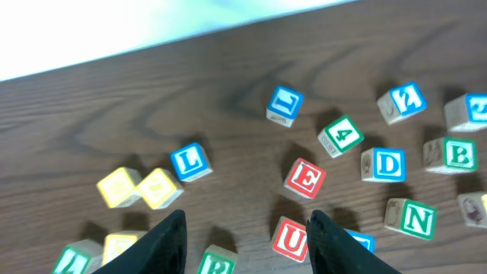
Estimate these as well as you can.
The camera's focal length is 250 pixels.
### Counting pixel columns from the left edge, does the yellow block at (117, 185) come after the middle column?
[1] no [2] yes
[1]

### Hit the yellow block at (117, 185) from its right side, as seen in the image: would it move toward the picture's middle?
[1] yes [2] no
[2]

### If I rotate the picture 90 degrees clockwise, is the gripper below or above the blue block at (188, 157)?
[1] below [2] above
[1]

